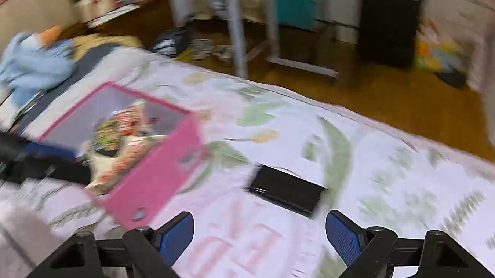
(1) How much length does the phone have (millimeters)? Roughly is fine.
Solution: 114 millimetres
(2) Farther one, the bedspread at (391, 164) or the pink box?
Solution: The bedspread
(3) What's the depth to the noodle packet (millimeters)? Roughly is fine.
Solution: 404 millimetres
